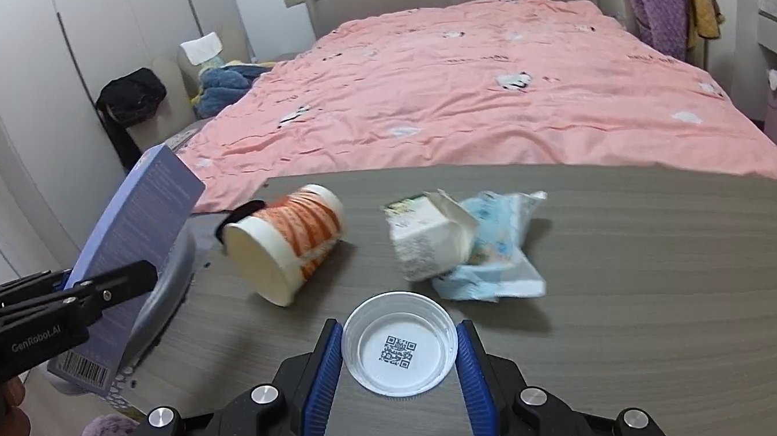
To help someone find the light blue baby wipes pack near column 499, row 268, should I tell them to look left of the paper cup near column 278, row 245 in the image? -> No.
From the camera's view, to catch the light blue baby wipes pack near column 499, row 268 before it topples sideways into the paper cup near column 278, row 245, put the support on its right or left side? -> Left.
